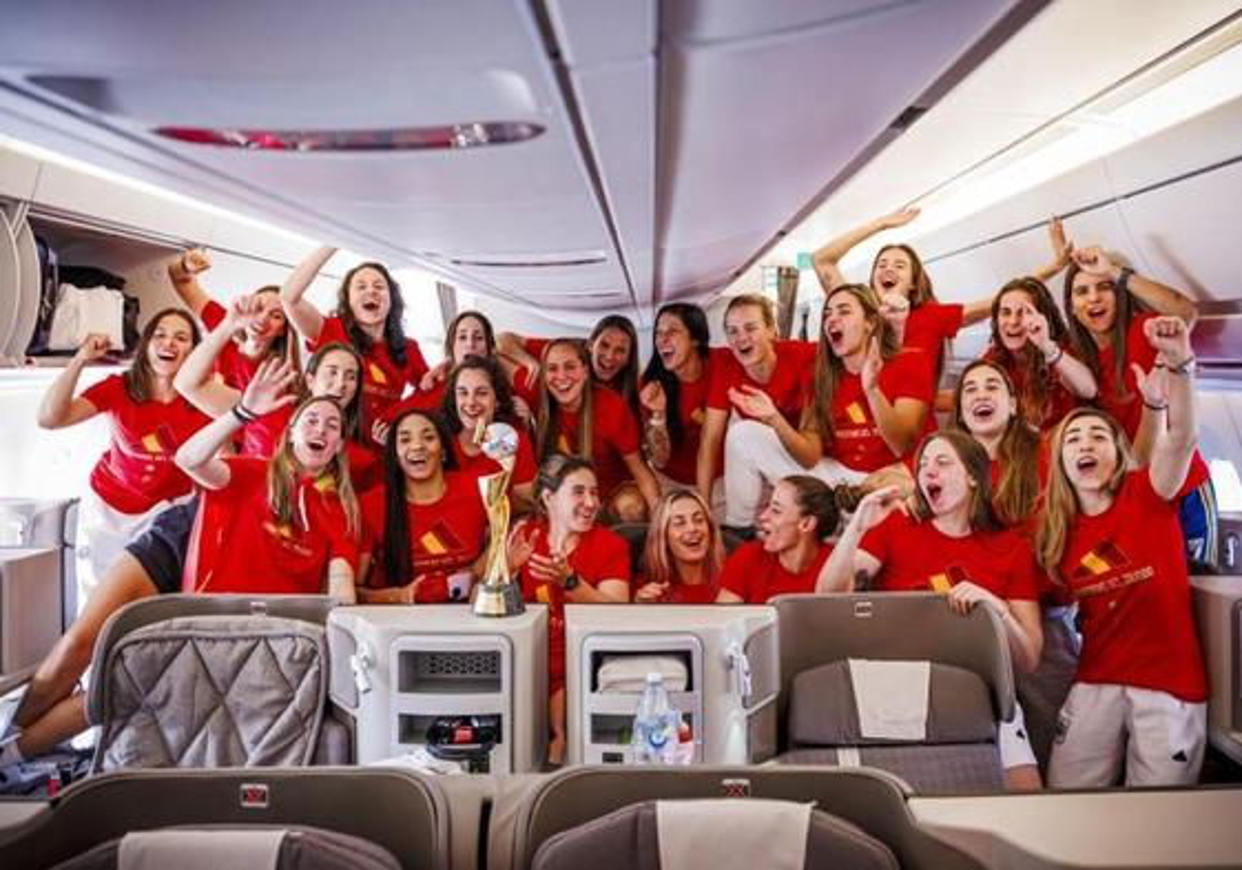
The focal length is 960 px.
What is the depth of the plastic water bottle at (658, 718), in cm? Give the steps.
Edges: (657, 672), (654, 763)
Real size ≈ 20.2 cm
Apparent size = sqrt((657 - 654)^2 + (763 - 672)^2) = 91 px
Distance from the camera = focal length * real size / apparent size = 960 * 20.2 / 91 = 213.1 cm
